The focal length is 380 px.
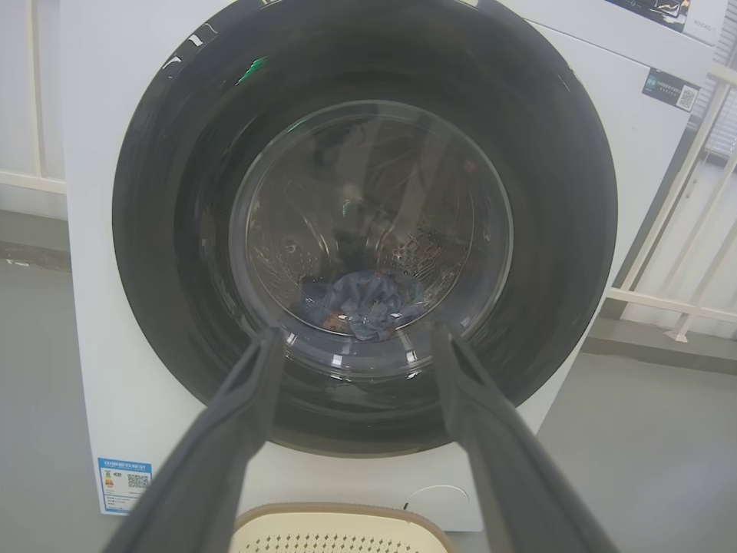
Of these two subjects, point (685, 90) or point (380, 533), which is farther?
point (380, 533)

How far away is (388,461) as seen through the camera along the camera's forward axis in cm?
50.8

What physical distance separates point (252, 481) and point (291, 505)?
2.85 inches

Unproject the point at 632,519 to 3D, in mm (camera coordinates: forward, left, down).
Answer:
(717, -546, 502)

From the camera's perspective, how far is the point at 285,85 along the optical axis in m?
0.314

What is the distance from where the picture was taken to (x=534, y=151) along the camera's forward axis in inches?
13.53

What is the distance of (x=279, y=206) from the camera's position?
0.389 m

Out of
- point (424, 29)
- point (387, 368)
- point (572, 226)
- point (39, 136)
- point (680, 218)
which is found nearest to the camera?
point (424, 29)

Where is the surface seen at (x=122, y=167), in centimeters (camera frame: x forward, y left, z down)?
(31.7, 20.9, -9.3)

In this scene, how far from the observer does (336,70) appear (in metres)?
0.313

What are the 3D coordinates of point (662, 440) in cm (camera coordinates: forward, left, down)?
(100.4, -83.9, 46.7)

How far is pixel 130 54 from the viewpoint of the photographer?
1.018 ft

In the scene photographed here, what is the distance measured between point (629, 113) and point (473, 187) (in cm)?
17.2

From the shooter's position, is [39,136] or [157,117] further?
[39,136]

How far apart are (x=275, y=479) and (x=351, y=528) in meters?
0.121

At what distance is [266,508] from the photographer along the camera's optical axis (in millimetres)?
447

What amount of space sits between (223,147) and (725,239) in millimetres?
2016

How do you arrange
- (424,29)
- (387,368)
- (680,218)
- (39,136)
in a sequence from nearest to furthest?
(424,29) < (387,368) < (39,136) < (680,218)

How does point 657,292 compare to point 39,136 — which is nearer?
point 39,136

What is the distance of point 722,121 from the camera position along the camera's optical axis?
4.453 feet

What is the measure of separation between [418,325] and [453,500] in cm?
29.3

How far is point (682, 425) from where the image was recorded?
1.107m

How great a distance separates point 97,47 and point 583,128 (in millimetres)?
414
